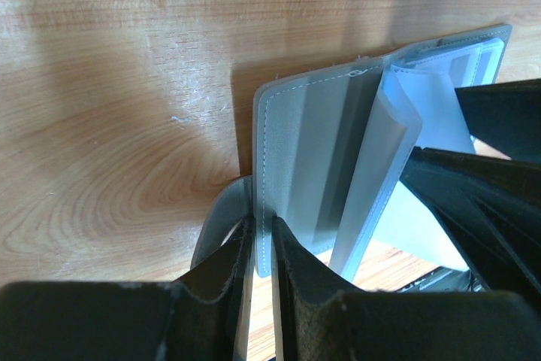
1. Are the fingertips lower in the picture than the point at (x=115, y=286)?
No.
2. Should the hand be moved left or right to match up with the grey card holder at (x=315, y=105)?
Right, no doubt.
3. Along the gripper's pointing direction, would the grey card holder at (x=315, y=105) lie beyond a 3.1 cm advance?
no
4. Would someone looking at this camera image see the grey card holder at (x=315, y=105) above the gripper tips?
Yes.
